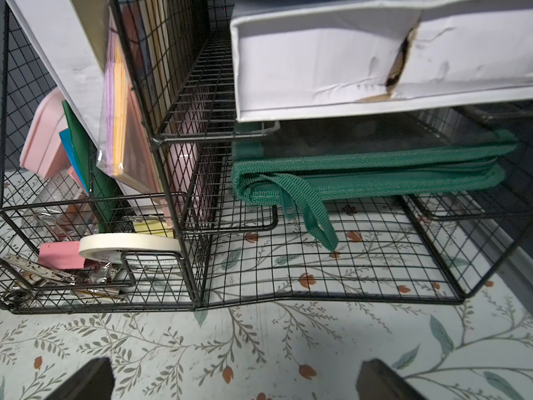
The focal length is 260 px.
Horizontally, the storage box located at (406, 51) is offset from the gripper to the right.
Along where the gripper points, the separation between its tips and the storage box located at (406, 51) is 8 cm.
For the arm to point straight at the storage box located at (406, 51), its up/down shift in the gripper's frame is 10 cm up.
